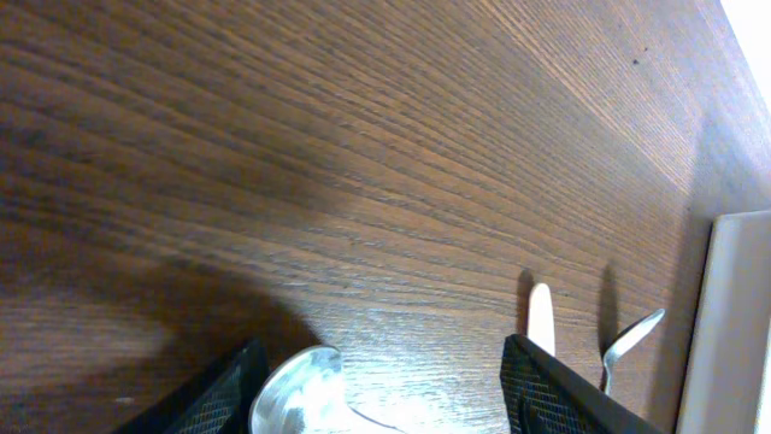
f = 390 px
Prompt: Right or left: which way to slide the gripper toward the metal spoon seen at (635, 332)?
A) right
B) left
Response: A)

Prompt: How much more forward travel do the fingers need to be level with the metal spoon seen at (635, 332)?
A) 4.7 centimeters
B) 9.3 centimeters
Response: B)

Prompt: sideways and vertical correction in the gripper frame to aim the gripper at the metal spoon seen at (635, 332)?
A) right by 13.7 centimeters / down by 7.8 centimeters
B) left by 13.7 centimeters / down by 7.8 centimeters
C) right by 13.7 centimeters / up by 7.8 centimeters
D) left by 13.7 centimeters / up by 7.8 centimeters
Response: A)

